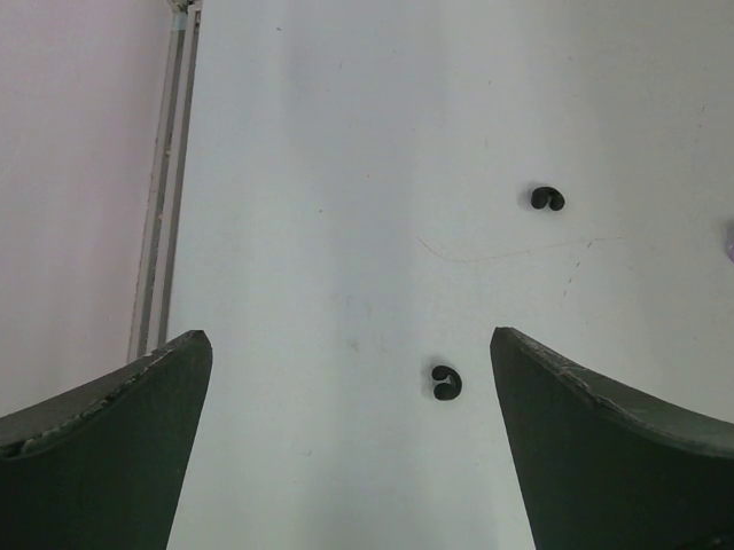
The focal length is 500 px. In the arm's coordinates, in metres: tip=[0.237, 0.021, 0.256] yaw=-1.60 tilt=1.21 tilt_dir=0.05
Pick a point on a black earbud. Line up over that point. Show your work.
Black earbud: pixel (446, 390)
Going straight down, the gripper lands at: (422, 405)
Offset right in the image ≈ 0.020 m
Offset up in the image ≈ 0.011 m
Image right, in the arm's axes = (cos(yaw), sin(yaw)) = (cos(-1.60), sin(-1.60)) = (-0.029, -1.000)
Image up, in the arm's axes = (-sin(yaw), cos(yaw)) = (1.000, -0.029)
Move = offset right × image right + offset up × image up = 0.020 × (-0.029, -1.000) + 0.011 × (1.000, -0.029) = (0.010, -0.020) m
Goal = tip + move = (0.237, 0.021) + (0.010, -0.020) = (0.247, 0.001) m
Length of the move = √(0.010² + (-0.020)²) = 0.022 m
Lined up already (within 0.02 m)? 0.022 ≥ 0.02, so no
